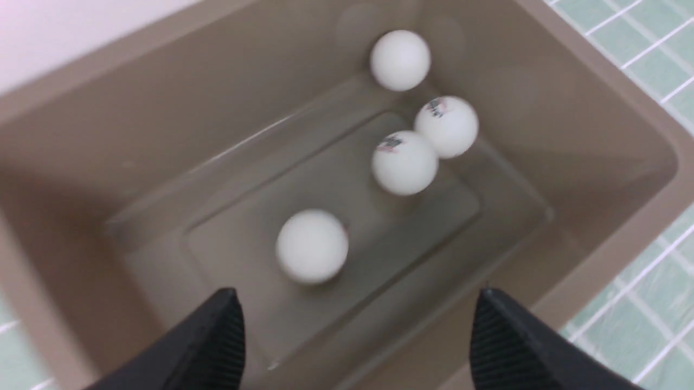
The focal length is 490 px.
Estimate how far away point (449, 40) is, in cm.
32.7
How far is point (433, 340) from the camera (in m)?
0.255
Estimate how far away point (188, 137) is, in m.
0.290
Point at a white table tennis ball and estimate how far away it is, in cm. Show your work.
Pixel: (401, 56)
Edges: (400, 30), (400, 91)
Span in pixels = 91 - 30 = 61 px
Actual span ≈ 3.9 cm
Distance from the camera = focal length · actual span / span in pixels = 490 · 3.9 / 61 = 31.3 cm
